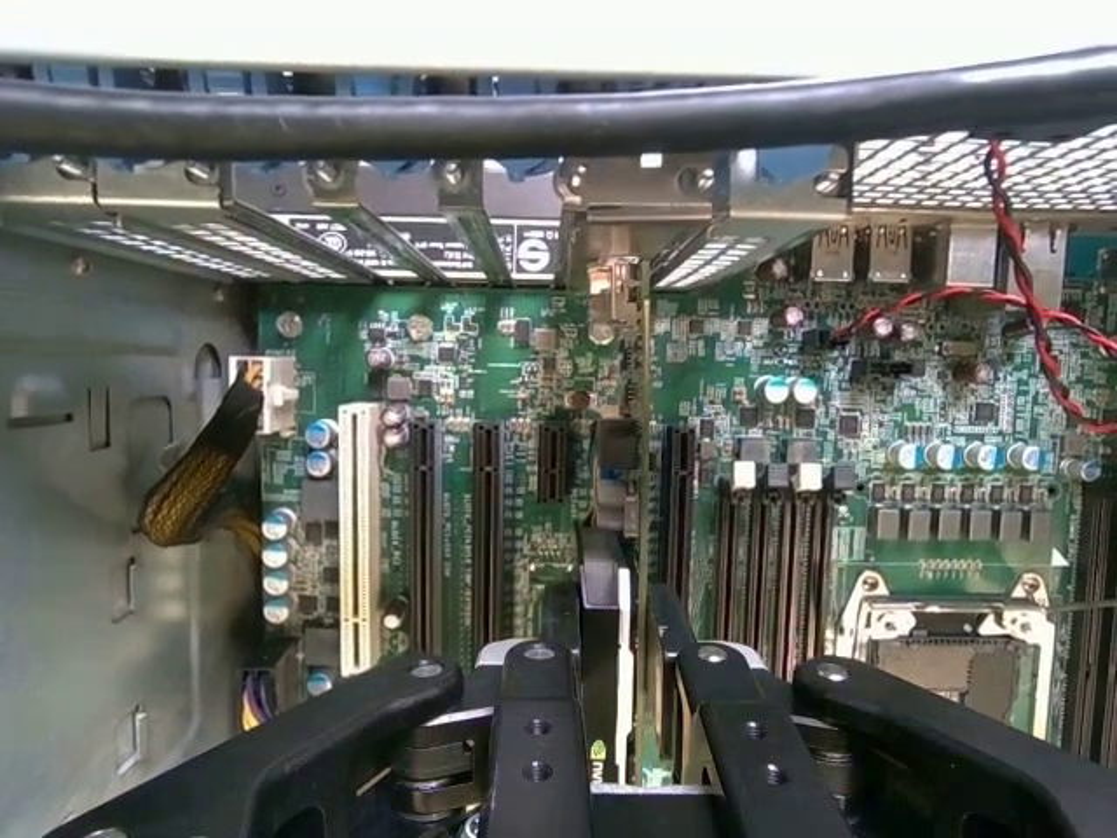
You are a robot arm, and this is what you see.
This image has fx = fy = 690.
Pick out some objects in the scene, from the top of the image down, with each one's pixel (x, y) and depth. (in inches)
- black memory slot: [554, 437]; 8.8 in
- black memory slot: [679, 444]; 8.6 in
- white PCI slot: [358, 465]; 8.4 in
- green motherboard: [903, 496]; 9.0 in
- black memory slot: [733, 510]; 8.8 in
- black memory slot: [426, 521]; 8.8 in
- black memory slot: [487, 521]; 8.8 in
- black memory slot: [1089, 730]; 9.3 in

